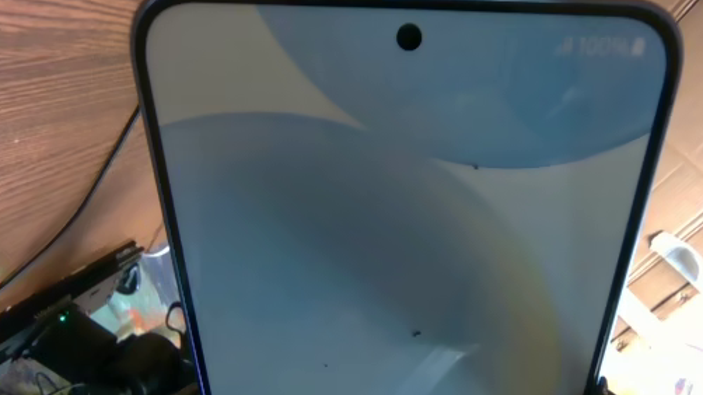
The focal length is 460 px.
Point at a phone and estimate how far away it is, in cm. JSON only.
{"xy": [406, 140], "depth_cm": 6.6}
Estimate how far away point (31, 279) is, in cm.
44.8
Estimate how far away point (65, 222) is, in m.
0.44
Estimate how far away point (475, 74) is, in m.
0.06
